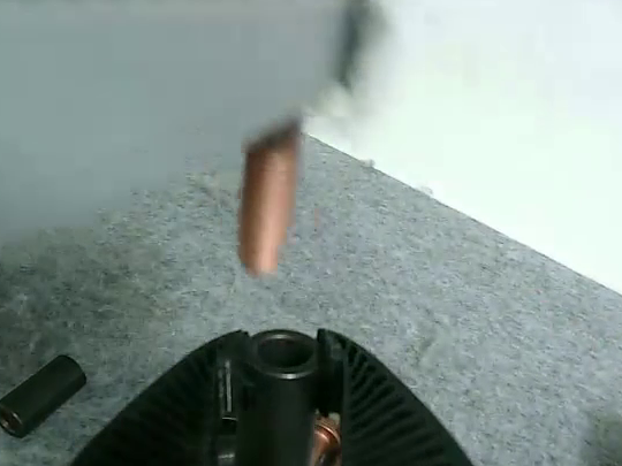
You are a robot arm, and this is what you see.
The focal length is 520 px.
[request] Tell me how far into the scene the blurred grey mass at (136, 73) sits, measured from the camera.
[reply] 1.8 inches
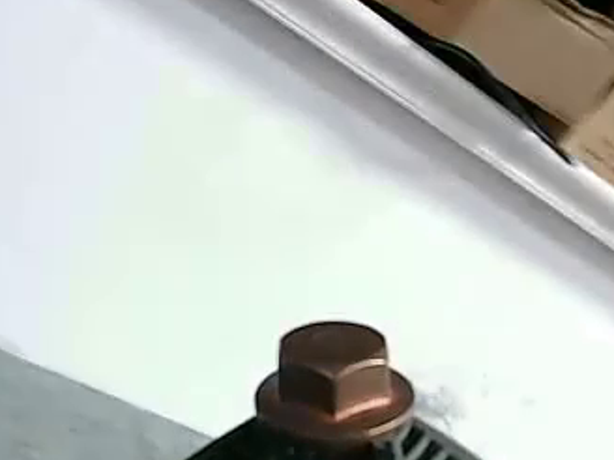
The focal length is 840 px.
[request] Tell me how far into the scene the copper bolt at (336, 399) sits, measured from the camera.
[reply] 4.6 inches
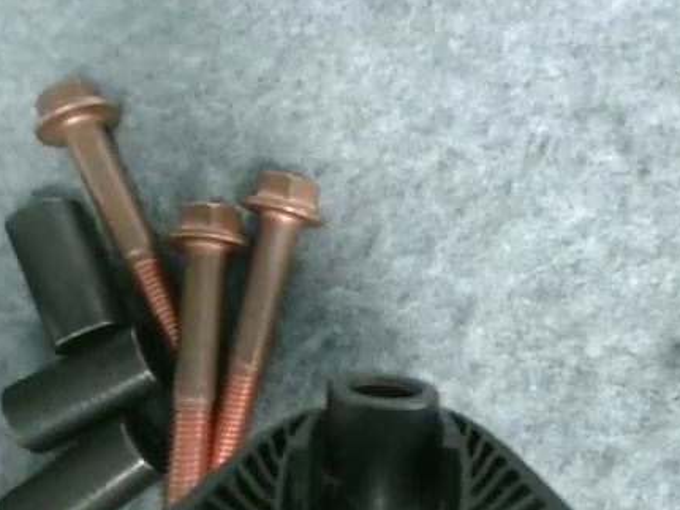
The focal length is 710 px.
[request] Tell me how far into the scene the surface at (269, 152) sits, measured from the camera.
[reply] 7.2 inches
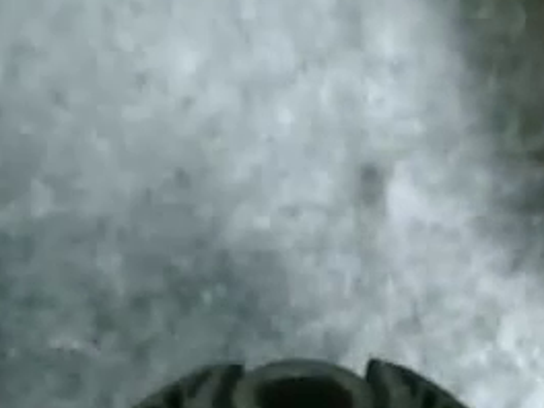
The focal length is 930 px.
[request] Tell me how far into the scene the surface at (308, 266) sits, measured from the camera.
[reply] 6.5 inches
